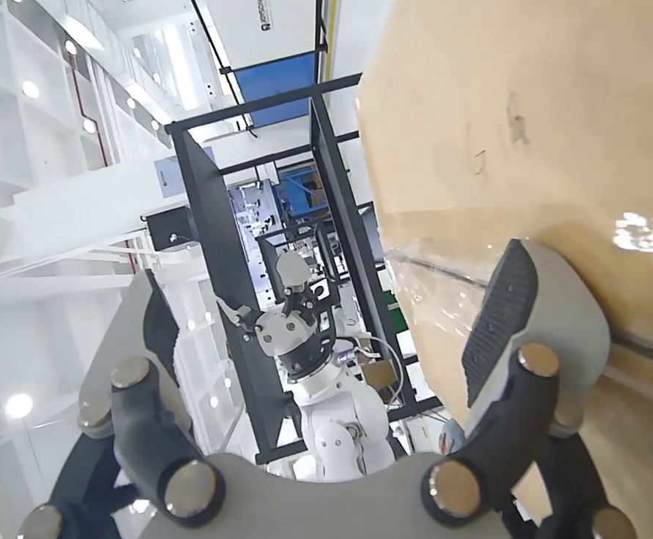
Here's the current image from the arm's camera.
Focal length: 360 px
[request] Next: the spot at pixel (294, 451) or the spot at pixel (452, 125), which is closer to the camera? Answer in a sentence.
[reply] Between the spot at pixel (294, 451) and the spot at pixel (452, 125), the one closer to the camera is the spot at pixel (452, 125).
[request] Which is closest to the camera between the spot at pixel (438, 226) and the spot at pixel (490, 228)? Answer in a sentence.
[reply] In the depth comparison of the spot at pixel (438, 226) and the spot at pixel (490, 228), the closer one is the spot at pixel (490, 228).
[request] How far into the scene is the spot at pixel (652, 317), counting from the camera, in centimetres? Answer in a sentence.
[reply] The distance from the camera to the spot at pixel (652, 317) is 7.0 centimeters.
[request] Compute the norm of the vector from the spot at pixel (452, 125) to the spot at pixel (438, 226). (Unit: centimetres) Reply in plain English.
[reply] Straight-line distance, the spot at pixel (452, 125) to the spot at pixel (438, 226): 5.0 centimeters.
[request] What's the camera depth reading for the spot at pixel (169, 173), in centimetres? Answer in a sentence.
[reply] From the lens, the spot at pixel (169, 173) is about 337.6 centimeters away.
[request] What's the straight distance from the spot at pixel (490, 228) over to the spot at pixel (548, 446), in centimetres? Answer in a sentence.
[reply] The Euclidean distance from the spot at pixel (490, 228) to the spot at pixel (548, 446) measures 6.6 centimeters.
